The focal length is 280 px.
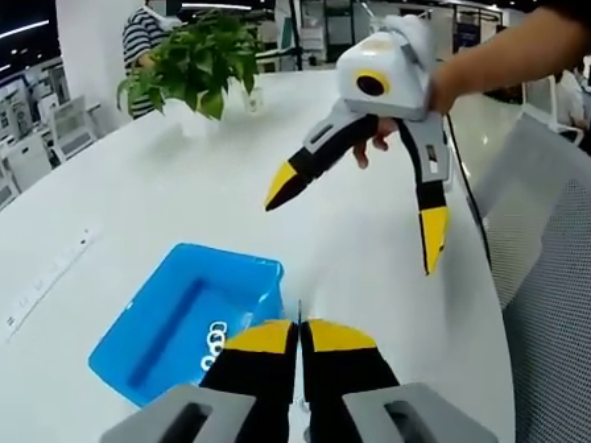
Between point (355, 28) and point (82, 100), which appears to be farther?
point (355, 28)

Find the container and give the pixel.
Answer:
(153, 339)

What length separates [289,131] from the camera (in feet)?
2.228

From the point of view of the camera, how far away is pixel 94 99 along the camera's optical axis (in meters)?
2.264

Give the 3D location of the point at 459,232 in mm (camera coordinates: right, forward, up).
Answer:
(218, 326, -19)

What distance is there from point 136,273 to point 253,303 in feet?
0.556

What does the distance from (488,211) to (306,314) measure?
1.023 feet

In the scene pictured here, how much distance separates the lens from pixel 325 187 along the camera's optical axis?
0.445m

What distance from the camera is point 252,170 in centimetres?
51.8

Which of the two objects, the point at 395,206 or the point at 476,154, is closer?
the point at 395,206

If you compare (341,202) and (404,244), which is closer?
(404,244)

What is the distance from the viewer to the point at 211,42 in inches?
20.62

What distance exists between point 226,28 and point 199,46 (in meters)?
0.115

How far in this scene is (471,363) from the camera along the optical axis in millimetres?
189

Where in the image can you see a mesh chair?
(582,314)

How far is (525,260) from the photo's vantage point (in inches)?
10.60

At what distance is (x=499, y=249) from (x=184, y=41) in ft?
2.599

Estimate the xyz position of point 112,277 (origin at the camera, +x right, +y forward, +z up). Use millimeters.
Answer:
(-244, 311, -81)

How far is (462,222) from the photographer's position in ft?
1.117
